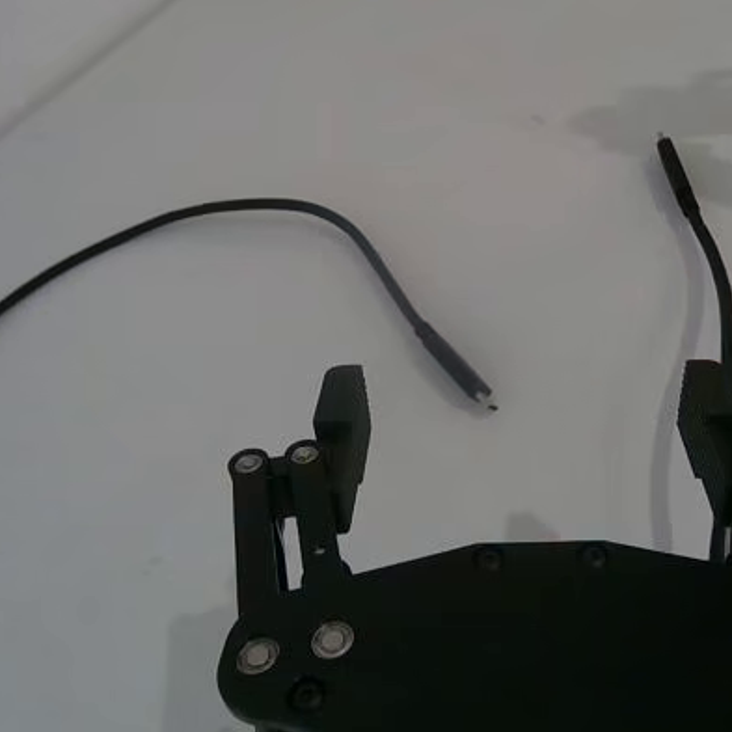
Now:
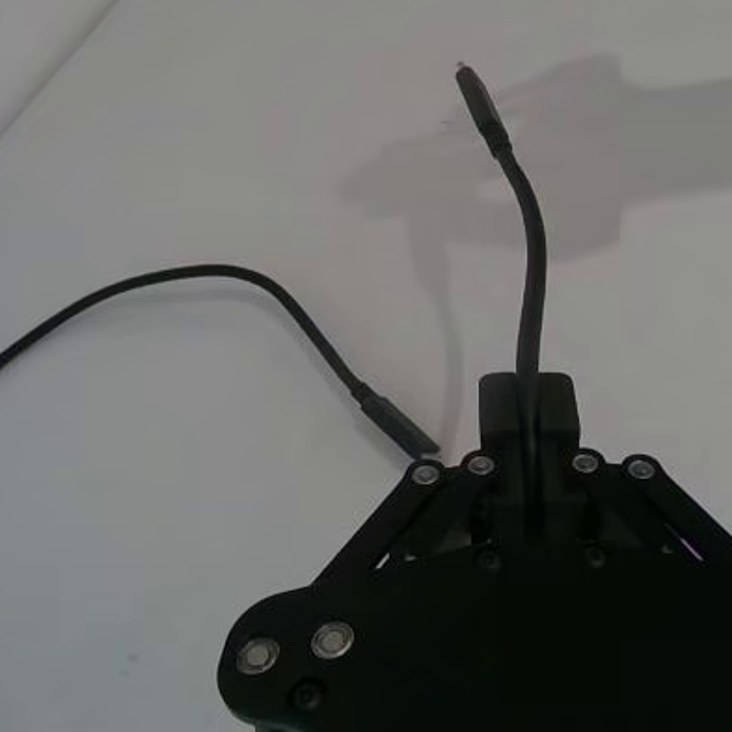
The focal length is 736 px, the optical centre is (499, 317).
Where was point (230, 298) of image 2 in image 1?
[304, 233]
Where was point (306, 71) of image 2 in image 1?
[420, 40]
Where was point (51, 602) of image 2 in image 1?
[93, 488]
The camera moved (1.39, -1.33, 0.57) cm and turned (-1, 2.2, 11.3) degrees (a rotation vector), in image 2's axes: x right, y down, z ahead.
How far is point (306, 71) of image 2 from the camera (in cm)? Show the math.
Match in image 1: (420, 40)
Lens distortion: small
With the camera's turn undone = (420, 40) rotated by (1, -2.2, -11.3) degrees = (336, 47)
Shift in x = 336 - 306 = 30 px
Pixels from centre = 336 - 499 = -163 px
Depth = (focal length · move right - pixels from centre · move ahead) / shift = (736 · 1.39 - (-163) · 0.57) / 30 = (1023.04 - (-92.91)) / 30 = 1115.95 / 30 = 37.2 cm
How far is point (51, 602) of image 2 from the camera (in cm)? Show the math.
Match in image 1: (93, 488)
Lens distortion: small
With the camera's turn undone = (93, 488) rotated by (1, -2.2, -11.3) degrees = (99, 558)
Shift in x = 99 - 51 = 48 px
Pixels from centre = 99 - 499 = -400 px
Depth = (focal length · move right - pixels from centre · move ahead) / shift = (736 · 1.39 - (-400) · 0.57) / 48 = (1023.04 - (-228)) / 48 = 1251.04 / 48 = 26.1 cm
